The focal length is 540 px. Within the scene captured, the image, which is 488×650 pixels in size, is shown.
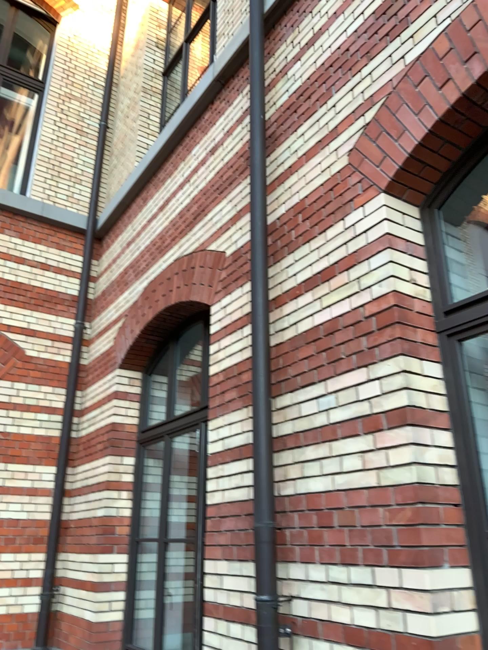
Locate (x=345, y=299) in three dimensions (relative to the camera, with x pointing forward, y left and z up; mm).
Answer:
(2498, -473, 86)

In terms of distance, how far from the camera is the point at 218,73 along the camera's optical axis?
426cm

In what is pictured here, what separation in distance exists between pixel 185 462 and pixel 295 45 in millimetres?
2942

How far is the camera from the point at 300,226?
9.59 ft

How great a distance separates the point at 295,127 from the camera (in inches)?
126

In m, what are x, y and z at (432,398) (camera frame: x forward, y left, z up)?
(2.17, -0.76, -0.32)

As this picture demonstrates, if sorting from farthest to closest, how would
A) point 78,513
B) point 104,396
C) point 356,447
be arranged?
point 104,396, point 78,513, point 356,447

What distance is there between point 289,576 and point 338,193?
181cm

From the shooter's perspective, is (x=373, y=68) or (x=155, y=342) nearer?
(x=373, y=68)

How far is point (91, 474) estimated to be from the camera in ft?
15.0

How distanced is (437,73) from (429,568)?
6.52 feet

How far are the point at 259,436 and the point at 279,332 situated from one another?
0.56 meters

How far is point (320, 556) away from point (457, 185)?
1835mm

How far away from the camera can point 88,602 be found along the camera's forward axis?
426cm

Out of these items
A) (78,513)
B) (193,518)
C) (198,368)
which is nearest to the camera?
(193,518)

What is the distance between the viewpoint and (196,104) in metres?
4.52

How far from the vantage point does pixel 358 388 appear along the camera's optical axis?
7.58 feet

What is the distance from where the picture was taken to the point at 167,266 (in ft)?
14.1

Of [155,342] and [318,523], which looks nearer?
[318,523]

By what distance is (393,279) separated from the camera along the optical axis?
237cm

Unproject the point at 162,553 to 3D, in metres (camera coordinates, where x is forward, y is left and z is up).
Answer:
(4.48, 0.66, -1.95)

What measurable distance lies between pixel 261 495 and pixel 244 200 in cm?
187

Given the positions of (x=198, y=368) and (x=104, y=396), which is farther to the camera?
(x=104, y=396)
